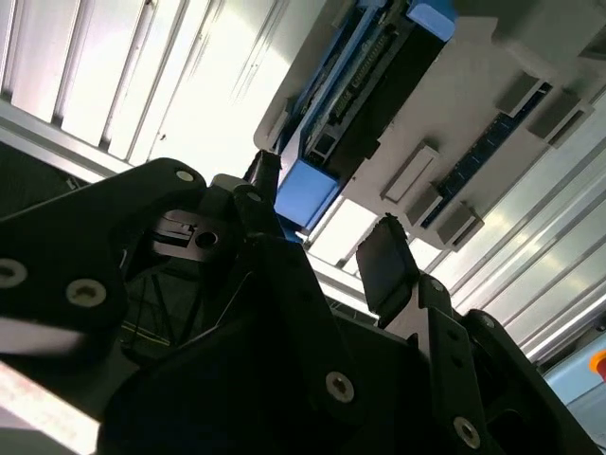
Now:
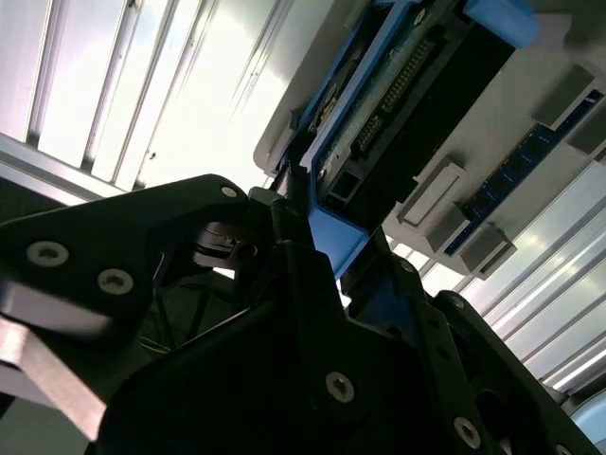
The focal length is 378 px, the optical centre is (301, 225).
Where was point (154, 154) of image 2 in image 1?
[164, 136]
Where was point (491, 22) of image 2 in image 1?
[424, 21]
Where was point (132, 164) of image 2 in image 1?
[144, 144]
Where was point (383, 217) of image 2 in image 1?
[354, 171]
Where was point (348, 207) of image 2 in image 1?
[327, 162]
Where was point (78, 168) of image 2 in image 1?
[96, 146]
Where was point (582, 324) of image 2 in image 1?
[547, 297]
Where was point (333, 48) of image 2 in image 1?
[323, 44]
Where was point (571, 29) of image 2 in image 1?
[496, 29]
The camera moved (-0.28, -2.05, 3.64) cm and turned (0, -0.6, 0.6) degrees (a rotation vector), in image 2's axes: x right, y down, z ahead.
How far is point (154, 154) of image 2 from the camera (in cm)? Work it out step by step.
In image 1: (164, 136)
Lens distortion: small
Corrected for the turn = (164, 136) rotated by (0, 0.6, -0.6) degrees = (168, 138)
Disparity in y = 138 - 154 = -16 px
Pixels from centre = 138 - 225 = -87 px
Depth = (focal length * move down - pixels from centre * move ahead) / disparity = (378 * (-2.05) - (-87) * 3.64) / (-16) = (-774.9 - (-316.68)) / (-16) = -458.22 / (-16) = 28.6 cm
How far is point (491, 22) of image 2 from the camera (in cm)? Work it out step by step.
In image 1: (424, 21)
Lens distortion: small
Corrected for the turn = (424, 21) rotated by (0, 0.6, -0.6) degrees = (426, 19)
Disparity in x = 426 - 491 = -65 px
Pixels from centre = 426 - 301 = 125 px
Depth = (focal length * move right - pixels from centre * move ahead) / disparity = (378 * (-0.28) - 125 * 3.64) / (-65) = (-105.84 - 455) / (-65) = -560.84 / (-65) = 8.6 cm
